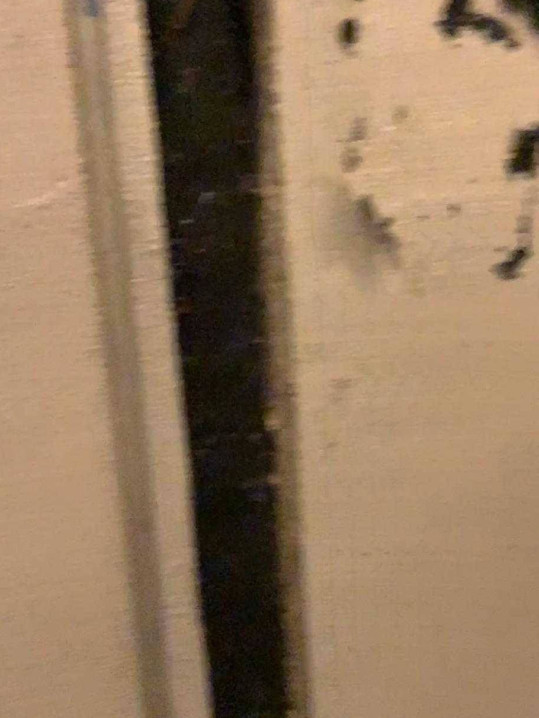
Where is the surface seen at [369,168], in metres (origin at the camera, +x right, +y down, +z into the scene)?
(0.10, -0.20, 0.98)

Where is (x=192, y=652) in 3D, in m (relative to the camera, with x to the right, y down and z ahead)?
(-0.09, 0.34, 1.10)

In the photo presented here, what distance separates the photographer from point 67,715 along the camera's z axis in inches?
40.5

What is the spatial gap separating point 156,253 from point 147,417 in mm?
167

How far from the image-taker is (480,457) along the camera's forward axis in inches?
45.7

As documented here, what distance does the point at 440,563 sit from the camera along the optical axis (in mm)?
1179

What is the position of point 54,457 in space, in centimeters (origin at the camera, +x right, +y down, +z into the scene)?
(-21, 10, 95)

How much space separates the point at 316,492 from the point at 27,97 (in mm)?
528

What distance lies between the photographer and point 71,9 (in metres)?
0.82

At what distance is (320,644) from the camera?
1.15 metres

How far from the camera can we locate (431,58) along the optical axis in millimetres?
981

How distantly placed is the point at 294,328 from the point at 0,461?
0.33m

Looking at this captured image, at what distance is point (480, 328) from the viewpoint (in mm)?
1101

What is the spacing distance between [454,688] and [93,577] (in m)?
0.55

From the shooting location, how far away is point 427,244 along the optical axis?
41.0 inches

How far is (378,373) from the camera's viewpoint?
1.07m

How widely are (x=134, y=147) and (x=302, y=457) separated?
1.28ft

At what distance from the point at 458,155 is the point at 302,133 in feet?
0.62
